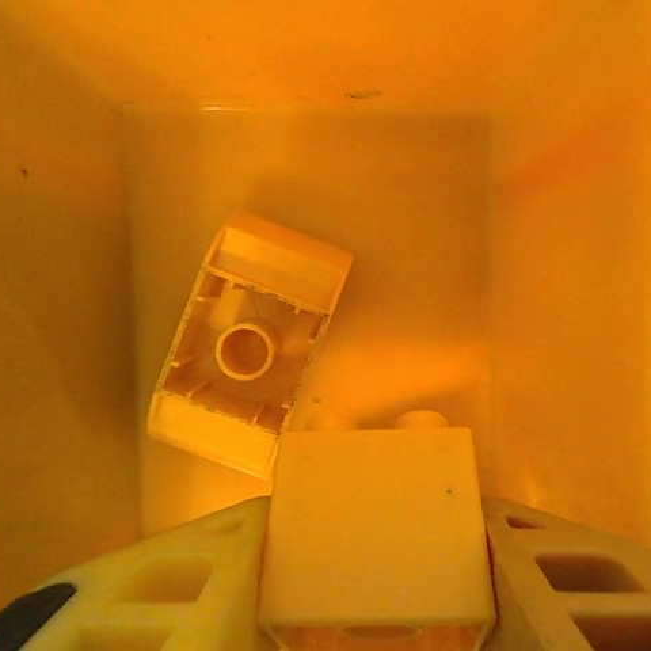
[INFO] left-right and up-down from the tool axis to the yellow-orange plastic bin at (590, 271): right: 3.9 centimetres / up: 3.9 centimetres
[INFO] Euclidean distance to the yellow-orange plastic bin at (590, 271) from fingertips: 6.0 centimetres
